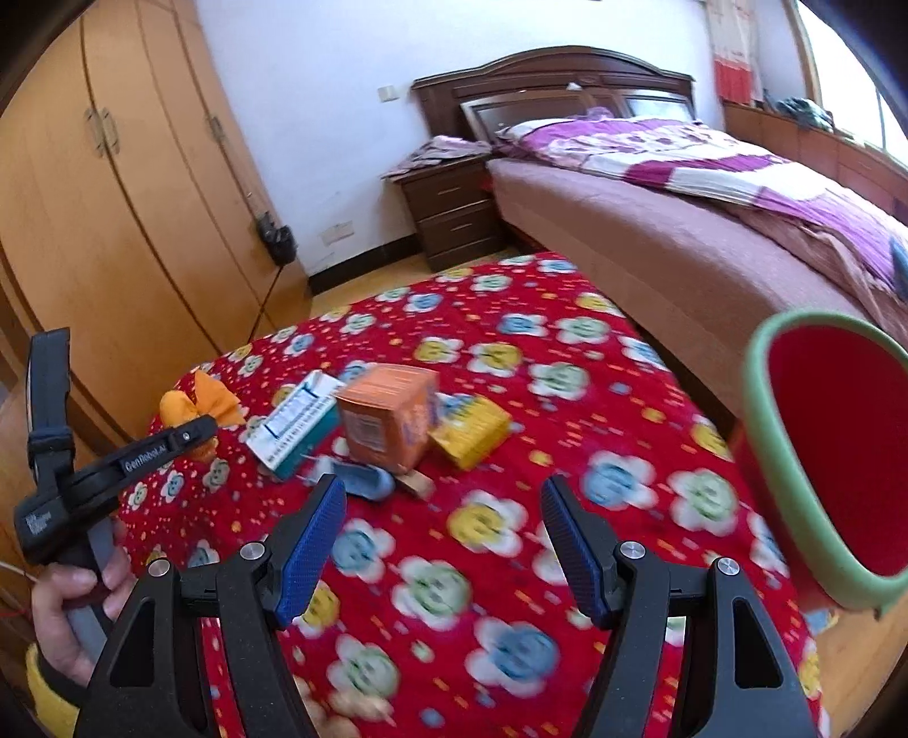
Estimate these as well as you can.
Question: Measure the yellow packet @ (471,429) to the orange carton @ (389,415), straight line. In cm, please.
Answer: about 5.0 cm

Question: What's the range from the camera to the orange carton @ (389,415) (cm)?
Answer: about 18.0 cm

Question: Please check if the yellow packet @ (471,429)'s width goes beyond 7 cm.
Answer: no

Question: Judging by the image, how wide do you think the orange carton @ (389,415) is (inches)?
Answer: about 2.2 in

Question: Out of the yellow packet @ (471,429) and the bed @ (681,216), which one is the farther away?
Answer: the bed

